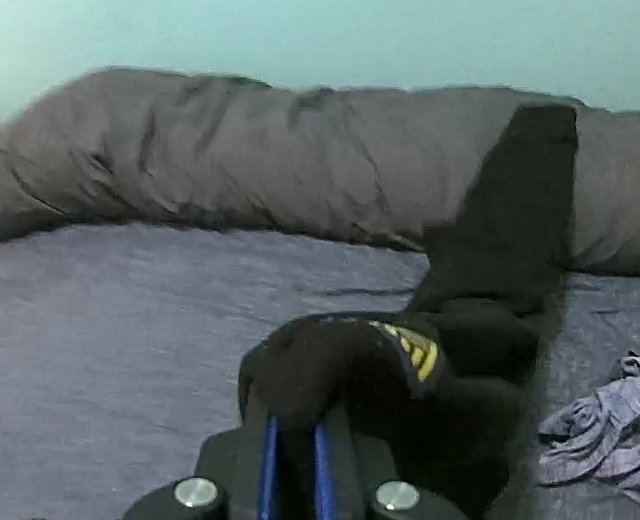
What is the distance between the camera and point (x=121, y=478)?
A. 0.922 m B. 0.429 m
B. 0.429 m
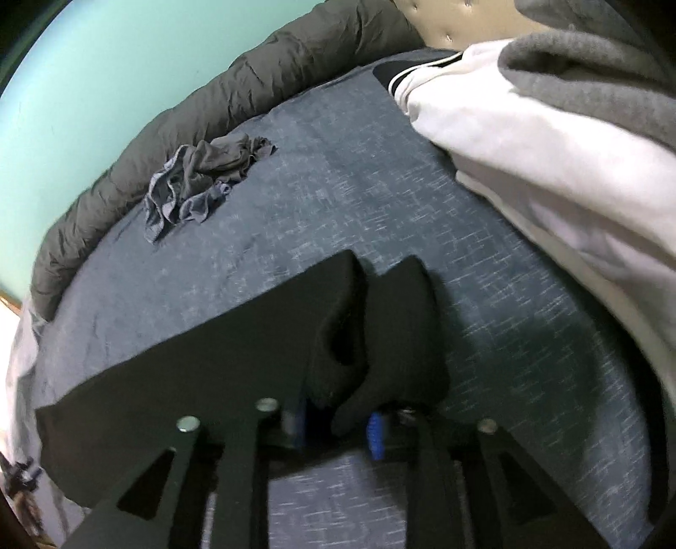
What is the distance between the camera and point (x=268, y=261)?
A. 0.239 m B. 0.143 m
A. 0.239 m
